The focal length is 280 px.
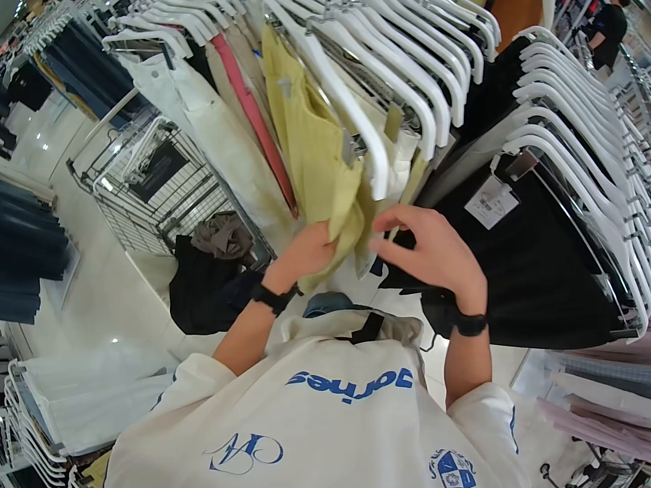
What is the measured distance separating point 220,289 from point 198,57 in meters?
0.619

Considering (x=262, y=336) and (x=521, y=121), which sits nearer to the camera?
(x=521, y=121)

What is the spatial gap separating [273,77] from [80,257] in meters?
2.169

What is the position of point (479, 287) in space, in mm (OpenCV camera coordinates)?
(185, 51, 289)

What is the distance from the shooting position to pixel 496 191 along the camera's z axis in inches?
12.82

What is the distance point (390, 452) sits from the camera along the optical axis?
18.8 centimetres

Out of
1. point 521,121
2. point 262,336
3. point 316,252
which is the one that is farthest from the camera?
point 316,252

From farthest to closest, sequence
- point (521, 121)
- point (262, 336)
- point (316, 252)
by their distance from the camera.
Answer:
point (316, 252) > point (262, 336) > point (521, 121)

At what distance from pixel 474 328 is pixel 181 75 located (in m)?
0.556

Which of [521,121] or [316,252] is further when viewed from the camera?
[316,252]

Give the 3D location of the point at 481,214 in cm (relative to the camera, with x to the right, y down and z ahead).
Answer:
(24.3, -4.7, 38.0)

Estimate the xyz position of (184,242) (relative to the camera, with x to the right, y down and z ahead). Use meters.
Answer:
(-0.573, -0.006, 1.021)

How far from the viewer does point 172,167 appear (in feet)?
3.168

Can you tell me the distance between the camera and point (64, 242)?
1.305 metres

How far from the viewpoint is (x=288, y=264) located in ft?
1.388

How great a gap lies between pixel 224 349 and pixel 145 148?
0.837 meters

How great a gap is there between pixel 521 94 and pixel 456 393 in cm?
43.7

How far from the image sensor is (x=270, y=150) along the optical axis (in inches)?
27.22

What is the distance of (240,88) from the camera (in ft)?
1.539

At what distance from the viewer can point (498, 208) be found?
34.4cm

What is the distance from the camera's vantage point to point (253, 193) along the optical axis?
29.51 inches

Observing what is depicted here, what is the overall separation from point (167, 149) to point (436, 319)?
104.2 cm
